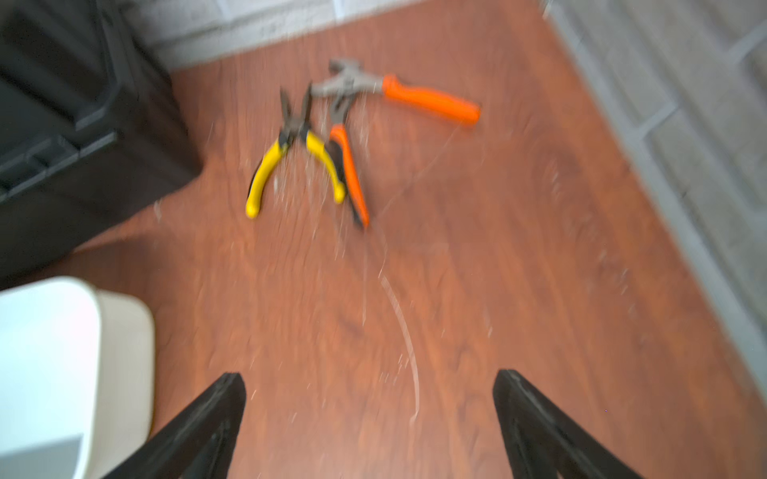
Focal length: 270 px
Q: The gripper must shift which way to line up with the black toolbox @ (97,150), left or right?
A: Left.
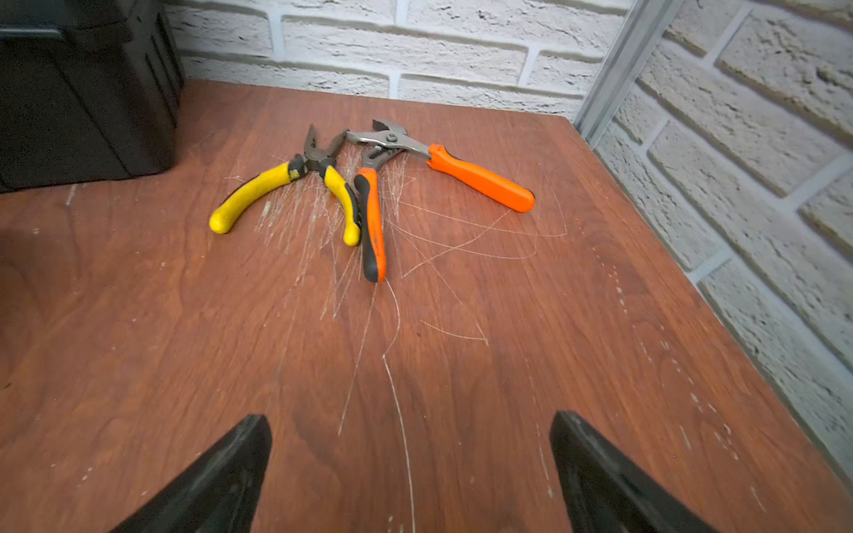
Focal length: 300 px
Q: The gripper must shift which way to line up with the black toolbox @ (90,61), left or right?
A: Left.
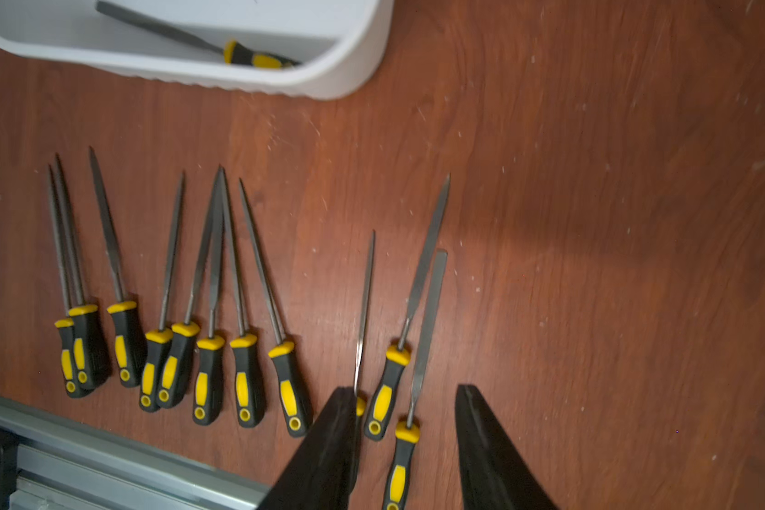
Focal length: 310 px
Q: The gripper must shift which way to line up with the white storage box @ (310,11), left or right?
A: Left.
